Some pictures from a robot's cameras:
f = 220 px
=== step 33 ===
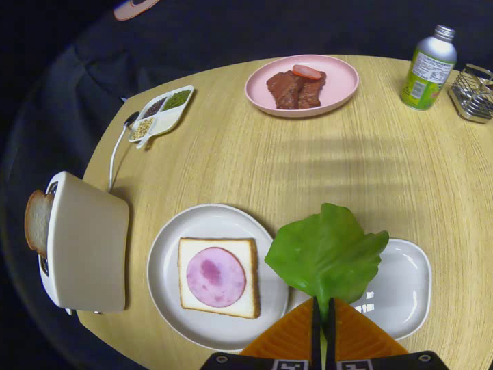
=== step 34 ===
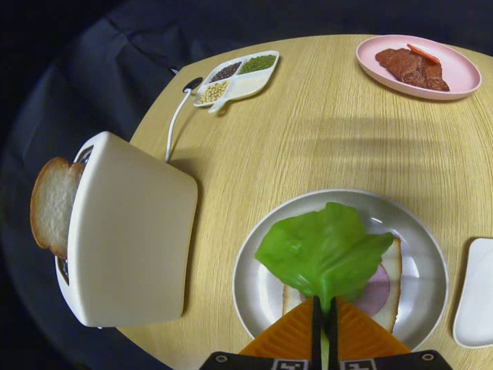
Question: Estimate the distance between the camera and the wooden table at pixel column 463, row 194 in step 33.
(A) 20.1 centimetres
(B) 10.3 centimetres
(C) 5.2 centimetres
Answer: A

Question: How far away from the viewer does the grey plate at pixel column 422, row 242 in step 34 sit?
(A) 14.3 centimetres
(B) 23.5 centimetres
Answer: A

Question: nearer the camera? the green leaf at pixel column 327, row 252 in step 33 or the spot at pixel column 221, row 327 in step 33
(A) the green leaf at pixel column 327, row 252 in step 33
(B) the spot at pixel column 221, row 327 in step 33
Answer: A

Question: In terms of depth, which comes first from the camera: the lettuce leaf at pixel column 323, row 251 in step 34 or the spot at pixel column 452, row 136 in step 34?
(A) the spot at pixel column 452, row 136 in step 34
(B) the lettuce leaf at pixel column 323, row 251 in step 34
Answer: B

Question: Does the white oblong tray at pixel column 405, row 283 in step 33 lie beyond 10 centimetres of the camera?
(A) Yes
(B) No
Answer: A

